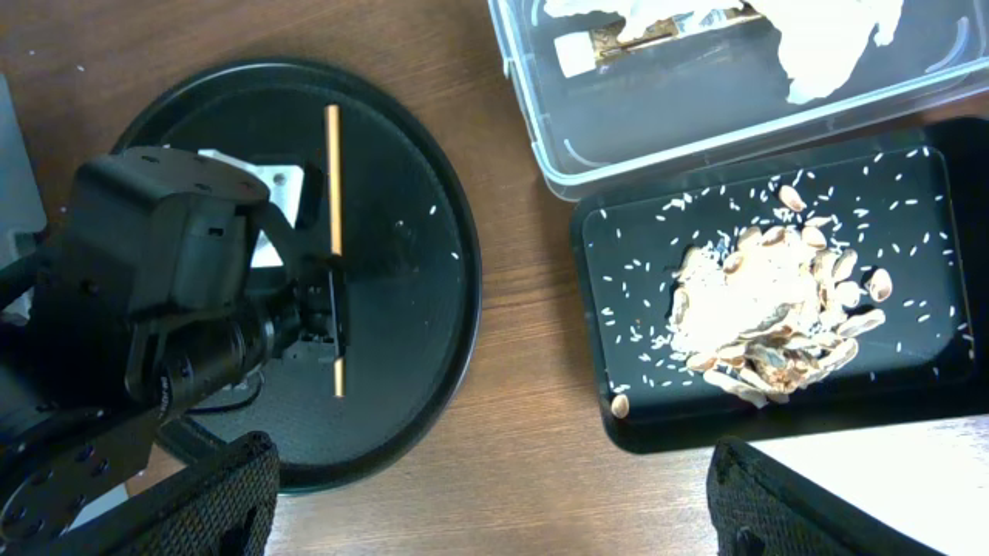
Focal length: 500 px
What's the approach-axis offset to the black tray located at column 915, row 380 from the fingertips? Roughly 219 mm.
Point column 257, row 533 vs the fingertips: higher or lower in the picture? In the picture, point column 257, row 533 appears lower than the fingertips.
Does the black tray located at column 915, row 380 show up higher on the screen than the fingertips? Yes.
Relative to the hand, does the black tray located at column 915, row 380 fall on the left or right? For the black tray located at column 915, row 380, it's right.
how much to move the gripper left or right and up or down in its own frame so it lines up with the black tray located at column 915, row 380 It's 299 mm right and 140 mm down in the gripper's frame.
